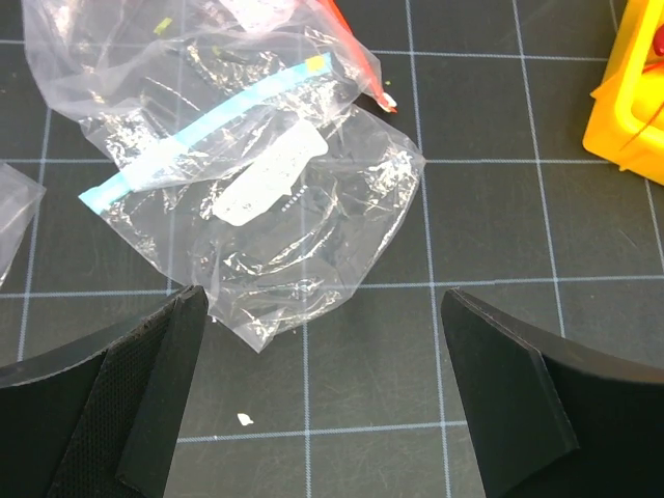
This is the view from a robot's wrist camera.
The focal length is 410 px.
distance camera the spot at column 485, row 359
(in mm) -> 110 mm.
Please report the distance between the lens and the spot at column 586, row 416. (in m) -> 0.068 m.
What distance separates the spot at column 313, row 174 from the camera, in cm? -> 33.9 cm.
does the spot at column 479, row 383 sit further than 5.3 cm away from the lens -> Yes.
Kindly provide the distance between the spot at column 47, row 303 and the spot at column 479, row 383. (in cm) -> 31.6 cm.
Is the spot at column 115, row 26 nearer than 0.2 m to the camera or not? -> No.
